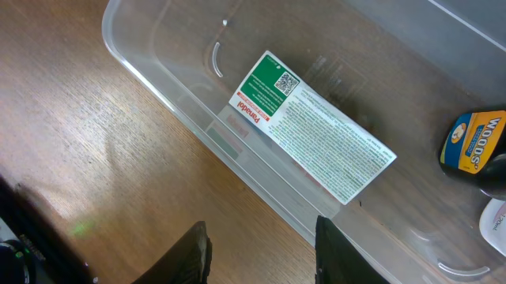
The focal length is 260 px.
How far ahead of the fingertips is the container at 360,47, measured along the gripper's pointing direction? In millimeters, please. 144 millimeters
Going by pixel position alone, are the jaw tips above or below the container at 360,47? below
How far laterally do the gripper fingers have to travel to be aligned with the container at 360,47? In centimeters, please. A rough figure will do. 9 centimeters to the right
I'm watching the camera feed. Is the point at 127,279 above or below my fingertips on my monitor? below
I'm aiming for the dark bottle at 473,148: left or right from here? right
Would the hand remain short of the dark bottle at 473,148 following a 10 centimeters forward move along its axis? no
